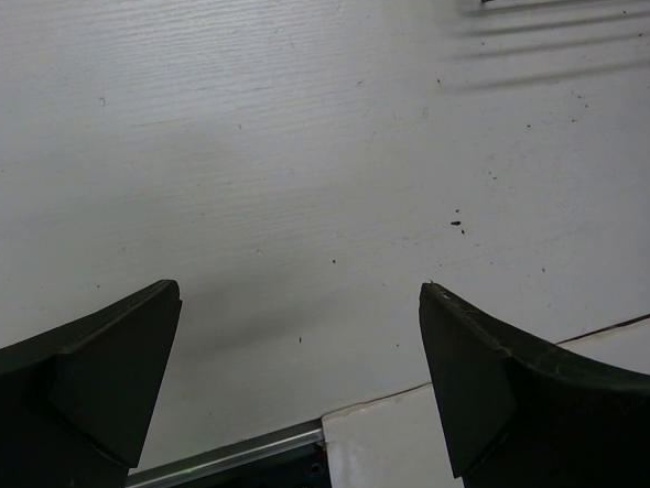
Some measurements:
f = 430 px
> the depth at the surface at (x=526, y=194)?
12.7 in.
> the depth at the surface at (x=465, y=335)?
4.1 in.
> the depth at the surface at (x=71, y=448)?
3.3 in.
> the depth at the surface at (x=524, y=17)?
11.5 in.
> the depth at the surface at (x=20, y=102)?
8.7 in.
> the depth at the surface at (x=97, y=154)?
9.3 in.
